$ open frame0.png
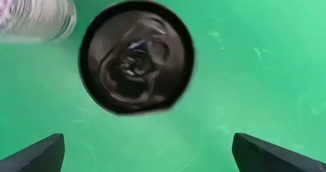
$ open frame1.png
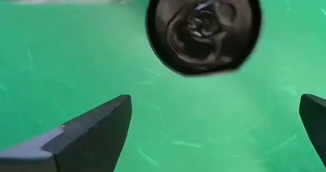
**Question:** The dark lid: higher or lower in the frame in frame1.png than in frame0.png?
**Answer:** higher

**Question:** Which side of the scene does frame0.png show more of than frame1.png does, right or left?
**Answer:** right

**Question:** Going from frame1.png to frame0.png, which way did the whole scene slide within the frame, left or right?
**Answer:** left

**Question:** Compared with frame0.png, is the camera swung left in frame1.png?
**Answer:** yes

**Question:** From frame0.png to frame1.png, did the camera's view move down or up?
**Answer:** down

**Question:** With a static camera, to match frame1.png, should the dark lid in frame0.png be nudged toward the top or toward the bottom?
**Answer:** toward the top

